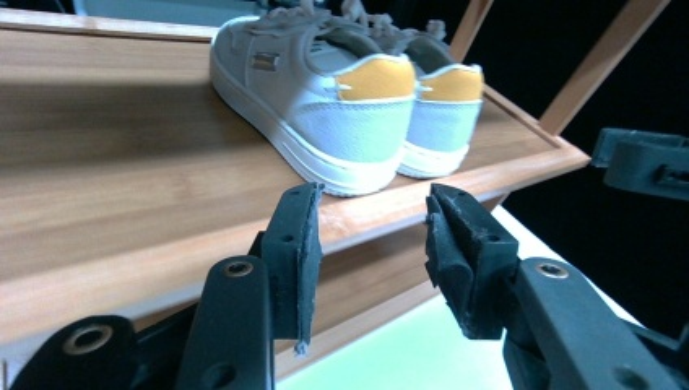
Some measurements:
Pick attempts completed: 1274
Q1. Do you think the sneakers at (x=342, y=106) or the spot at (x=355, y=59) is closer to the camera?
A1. the sneakers at (x=342, y=106)

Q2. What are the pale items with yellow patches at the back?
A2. A pair of sneakers

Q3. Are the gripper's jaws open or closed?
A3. Open

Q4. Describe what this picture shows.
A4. A black two-jawed gripper is in front of a wooden rack with a pair of white sneakers with yellow heel patches on its upper shelf.

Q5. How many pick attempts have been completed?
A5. 1274 pick attempts have been completed.

